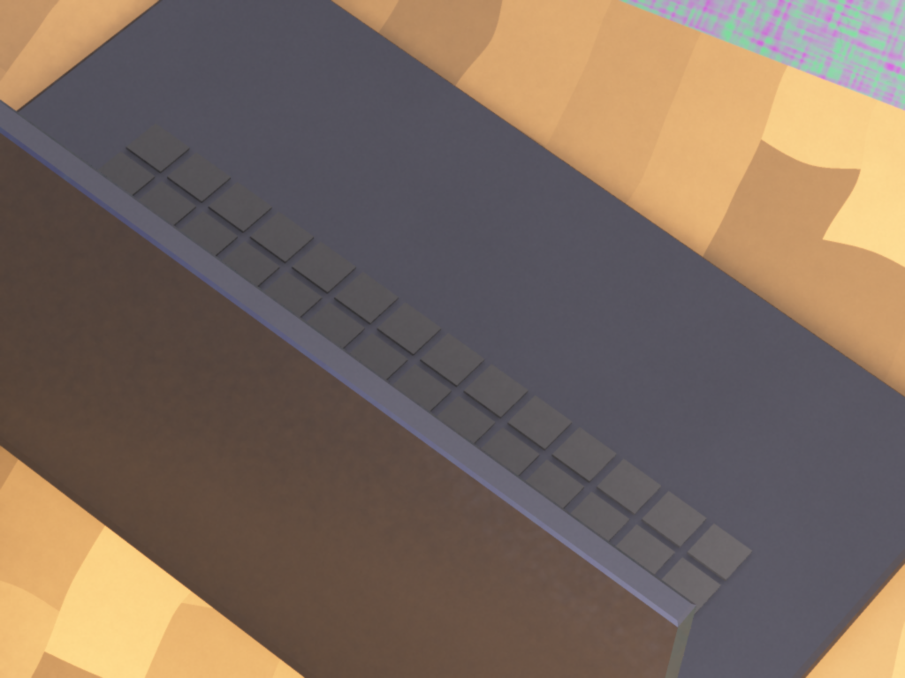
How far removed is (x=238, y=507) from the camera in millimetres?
997

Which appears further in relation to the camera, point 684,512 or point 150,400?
point 684,512

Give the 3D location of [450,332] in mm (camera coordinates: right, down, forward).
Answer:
(-1, -2, 1153)

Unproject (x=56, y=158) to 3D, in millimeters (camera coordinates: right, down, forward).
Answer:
(-107, -49, 904)

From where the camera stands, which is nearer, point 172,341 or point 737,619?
point 172,341

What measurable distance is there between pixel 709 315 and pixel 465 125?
116 millimetres

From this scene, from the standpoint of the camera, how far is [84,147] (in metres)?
1.176

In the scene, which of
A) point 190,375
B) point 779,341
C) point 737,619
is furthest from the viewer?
point 779,341

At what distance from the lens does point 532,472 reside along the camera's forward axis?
1.122m

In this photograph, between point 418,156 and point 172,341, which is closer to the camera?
point 172,341

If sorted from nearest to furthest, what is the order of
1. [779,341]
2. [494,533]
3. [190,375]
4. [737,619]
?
[494,533] < [190,375] < [737,619] < [779,341]

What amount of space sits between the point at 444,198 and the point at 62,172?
1.005 feet

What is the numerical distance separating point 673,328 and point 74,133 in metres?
0.222

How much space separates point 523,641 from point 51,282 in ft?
0.569

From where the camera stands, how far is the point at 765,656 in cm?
109.3

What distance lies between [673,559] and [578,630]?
222 mm

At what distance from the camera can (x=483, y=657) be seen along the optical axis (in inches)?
37.49

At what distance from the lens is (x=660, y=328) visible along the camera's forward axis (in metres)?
1.170

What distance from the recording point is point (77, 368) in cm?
100.3

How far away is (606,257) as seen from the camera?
118.6cm

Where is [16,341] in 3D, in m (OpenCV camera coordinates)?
(-0.133, 0.001, 1.021)

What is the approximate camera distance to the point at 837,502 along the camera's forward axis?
1.137 m

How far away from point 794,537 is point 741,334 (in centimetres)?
8.6
